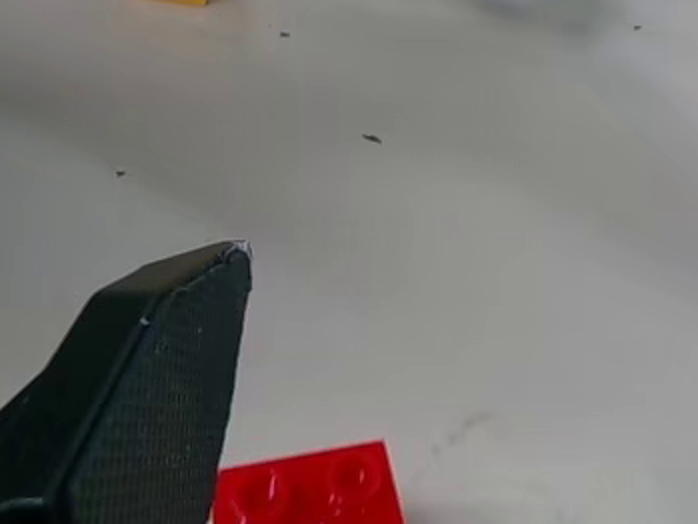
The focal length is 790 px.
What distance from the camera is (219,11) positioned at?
276 mm

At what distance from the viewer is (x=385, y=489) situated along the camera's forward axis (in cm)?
14.3

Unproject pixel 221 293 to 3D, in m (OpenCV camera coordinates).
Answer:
(-0.014, 0.003, 0.094)

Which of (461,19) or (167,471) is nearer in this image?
(167,471)

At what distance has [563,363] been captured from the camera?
0.659 feet

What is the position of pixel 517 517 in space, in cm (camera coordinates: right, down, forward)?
(3.7, 5.6, 17.7)

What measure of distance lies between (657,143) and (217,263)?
0.208m

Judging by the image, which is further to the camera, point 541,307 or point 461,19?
point 461,19

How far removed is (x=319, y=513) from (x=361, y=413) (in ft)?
0.160

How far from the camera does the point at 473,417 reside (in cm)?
19.0

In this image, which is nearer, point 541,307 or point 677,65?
point 541,307

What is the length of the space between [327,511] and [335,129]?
0.135 m

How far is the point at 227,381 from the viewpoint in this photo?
0.319ft

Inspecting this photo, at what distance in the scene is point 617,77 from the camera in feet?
0.912

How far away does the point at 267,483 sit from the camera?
0.142 m

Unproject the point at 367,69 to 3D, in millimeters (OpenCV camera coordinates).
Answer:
(6, -66, 265)

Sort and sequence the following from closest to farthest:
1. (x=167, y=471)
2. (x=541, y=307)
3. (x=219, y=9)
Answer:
(x=167, y=471), (x=541, y=307), (x=219, y=9)

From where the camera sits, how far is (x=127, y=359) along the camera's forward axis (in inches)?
2.79

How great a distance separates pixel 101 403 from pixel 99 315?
0.012 meters

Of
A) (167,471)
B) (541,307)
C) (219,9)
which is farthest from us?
(219,9)

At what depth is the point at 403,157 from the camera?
241mm

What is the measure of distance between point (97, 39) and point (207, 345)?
0.655 feet
